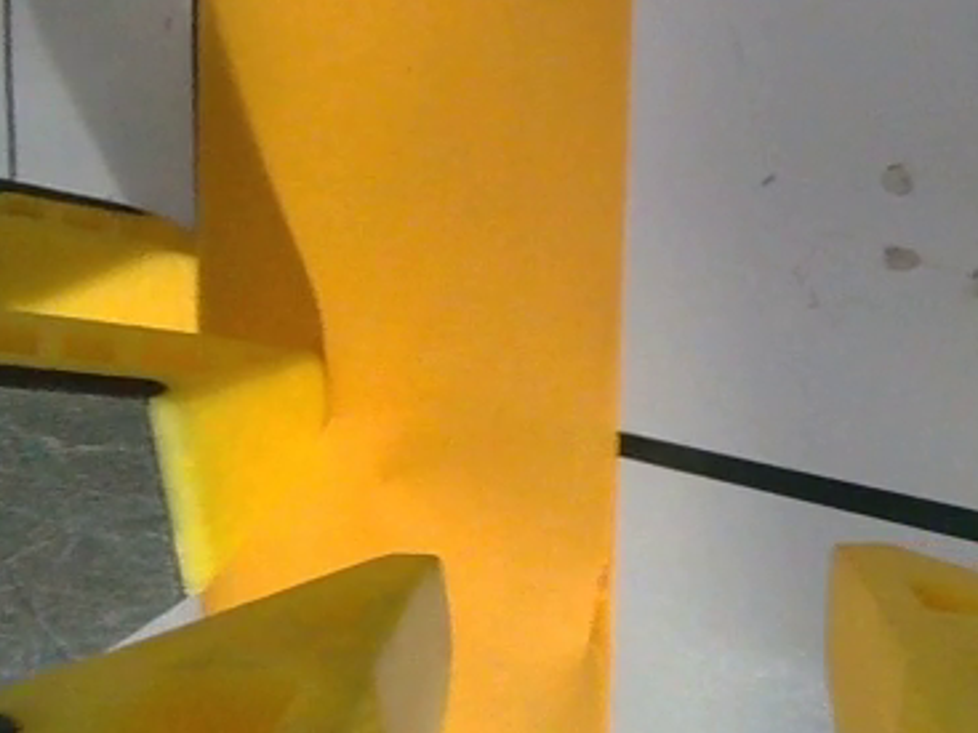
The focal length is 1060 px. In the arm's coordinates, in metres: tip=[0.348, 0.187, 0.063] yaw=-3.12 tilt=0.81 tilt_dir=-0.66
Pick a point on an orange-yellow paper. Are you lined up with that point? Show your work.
Orange-yellow paper: pixel (417, 19)
Spot straight below the gripper: (889, 485)
Offset right in the picture ≈ -0.082 m
Offset up in the picture ≈ 0.071 m
Picture right, in the arm's axes = (cos(yaw), sin(yaw)) = (cos(-3.12), sin(-3.12)) = (-1.000, -0.022)
Picture up, in the arm's axes = (-sin(yaw), cos(yaw)) = (0.022, -1.000)
Move = offset right × picture right + offset up × picture up = -0.082 × (-1.000, -0.022) + 0.071 × (0.022, -1.000) = (0.084, -0.069) m
Target = tip + move = (0.348, 0.187) + (0.084, -0.069) = (0.432, 0.118) m
Length of the move = √(0.084² + (-0.069)²) = 0.109 m
Lined up (within 0.02 m)? 0.109 ≥ 0.02, so no
